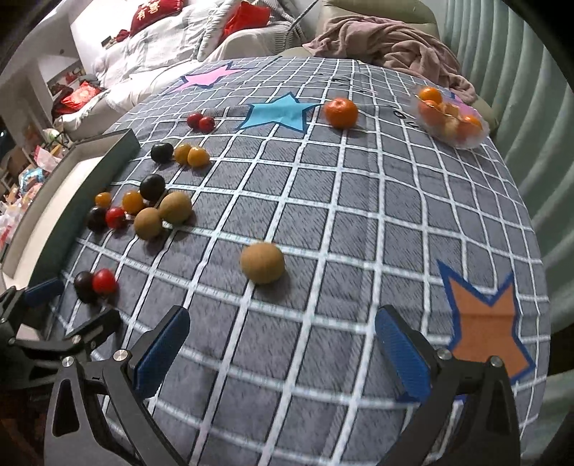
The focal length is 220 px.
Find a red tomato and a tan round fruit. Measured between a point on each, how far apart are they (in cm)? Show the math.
Red tomato: pixel (104, 284), depth ≈ 12.8 cm
Tan round fruit: pixel (262, 261), depth ≈ 12.5 cm
Difference in the image plane ≈ 12.8 cm
Depth difference = 12.8 − 12.5 = 0.3 cm
Straight-line distance = √(difference in the image plane² + depth difference²) = √(12.8² + 0.3²) = 12.8 cm
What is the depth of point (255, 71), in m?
0.373
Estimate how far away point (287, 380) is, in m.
0.105
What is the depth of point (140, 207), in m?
0.177
